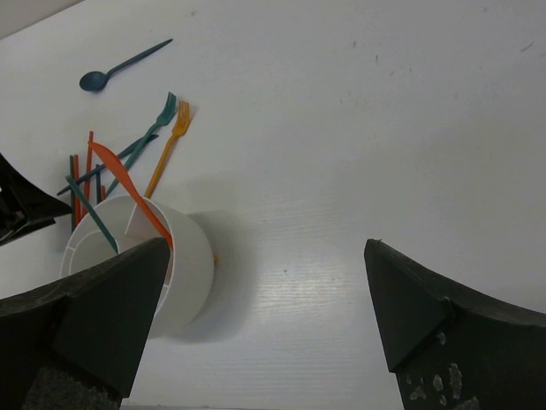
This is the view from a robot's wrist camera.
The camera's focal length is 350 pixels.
Can you tell how far point column 361, row 94 is from the camera?
A. 586 mm B. 866 mm C. 397 mm
-> C.
what's the real distance point column 280, row 95 to point column 361, row 94
A. 102 mm B. 225 mm C. 47 mm D. 21 mm
-> A.
With point column 280, row 95 as zero, what's the depth of point column 79, row 110?
A. 407 mm B. 86 mm C. 144 mm D. 242 mm
-> C.
Please compute the straight-line distance between point column 527, row 202 and point column 496, row 317.
A. 135 mm B. 204 mm C. 309 mm
-> C.
Please tell me the depth of point column 69, row 205 as seen from the camera.
A. 266 mm B. 530 mm
-> B.
Let me know the depth of point column 22, row 183.
A. 449 mm B. 760 mm C. 156 mm D. 265 mm
-> A.
